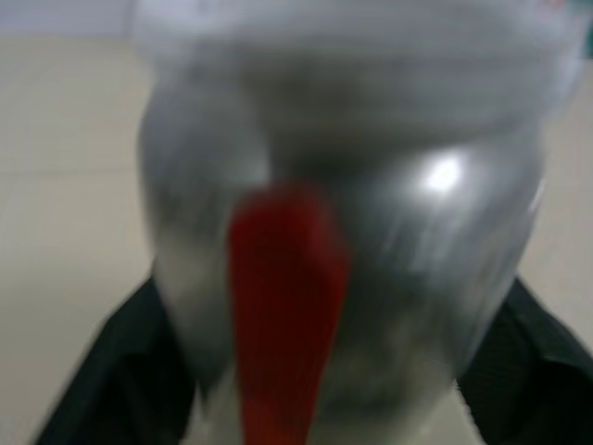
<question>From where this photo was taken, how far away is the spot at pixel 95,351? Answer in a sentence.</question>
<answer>The spot at pixel 95,351 lies at roughly 6 cm from the camera.</answer>
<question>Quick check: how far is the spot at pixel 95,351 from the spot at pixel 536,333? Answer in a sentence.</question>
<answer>The estimated distance from the spot at pixel 536,333 to the spot at pixel 95,351 is 8 cm.</answer>
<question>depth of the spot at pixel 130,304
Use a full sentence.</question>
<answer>The distance between the camera and the spot at pixel 130,304 comes out to 7 cm.</answer>
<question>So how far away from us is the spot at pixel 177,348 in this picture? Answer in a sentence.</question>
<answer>The spot at pixel 177,348 is at a depth of 7 cm.</answer>
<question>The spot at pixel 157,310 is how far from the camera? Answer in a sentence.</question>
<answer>The camera is separated from the spot at pixel 157,310 by 7 cm.</answer>
